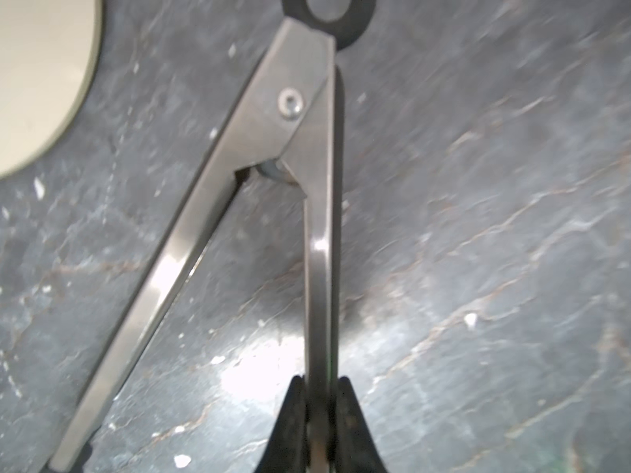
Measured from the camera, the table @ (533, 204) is 11.8 centimetres away.
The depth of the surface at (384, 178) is 11.5 centimetres.
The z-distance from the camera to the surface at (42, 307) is 12.2 centimetres.
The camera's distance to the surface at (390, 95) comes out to 11.0 centimetres.
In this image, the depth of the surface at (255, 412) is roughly 13.3 centimetres.
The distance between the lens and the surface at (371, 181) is 11.5 centimetres.
